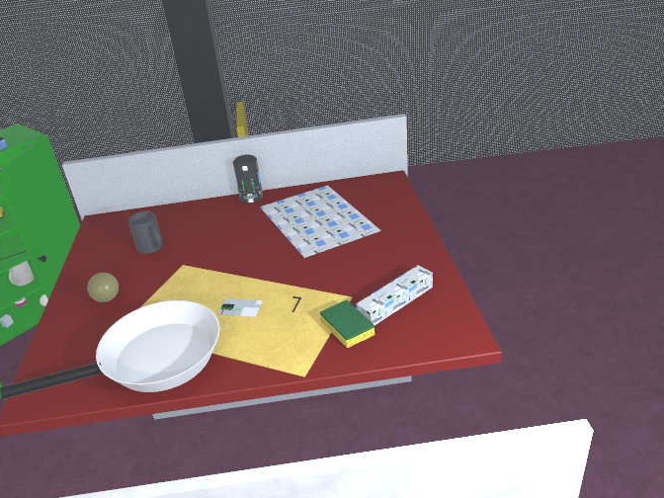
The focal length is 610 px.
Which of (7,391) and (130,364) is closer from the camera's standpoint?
(7,391)

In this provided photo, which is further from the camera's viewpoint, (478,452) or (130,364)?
(130,364)

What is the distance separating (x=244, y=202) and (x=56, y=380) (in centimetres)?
75.3

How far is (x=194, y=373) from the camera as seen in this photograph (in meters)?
1.115

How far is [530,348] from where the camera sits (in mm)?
2338

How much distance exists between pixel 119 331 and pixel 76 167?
632 millimetres

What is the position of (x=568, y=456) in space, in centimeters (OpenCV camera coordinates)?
(32.4, 28.4, 84.7)

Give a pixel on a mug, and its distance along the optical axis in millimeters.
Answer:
(145,231), 1475 millimeters

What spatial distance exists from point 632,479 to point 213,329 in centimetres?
140.8

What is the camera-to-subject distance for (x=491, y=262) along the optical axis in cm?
281.7

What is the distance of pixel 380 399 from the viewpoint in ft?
7.156

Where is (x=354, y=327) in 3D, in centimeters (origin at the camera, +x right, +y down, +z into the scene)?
(4.2, 15.1, 117.0)

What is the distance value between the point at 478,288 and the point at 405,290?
4.974 ft

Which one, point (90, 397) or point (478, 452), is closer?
point (478, 452)

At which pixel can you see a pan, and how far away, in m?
(144, 350), 1.195 m

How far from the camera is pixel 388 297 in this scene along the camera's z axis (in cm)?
121.8

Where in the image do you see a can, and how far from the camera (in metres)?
(248, 179), 1.635 metres

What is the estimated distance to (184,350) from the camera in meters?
1.186

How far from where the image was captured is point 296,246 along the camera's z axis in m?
1.476

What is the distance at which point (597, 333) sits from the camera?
7.797ft
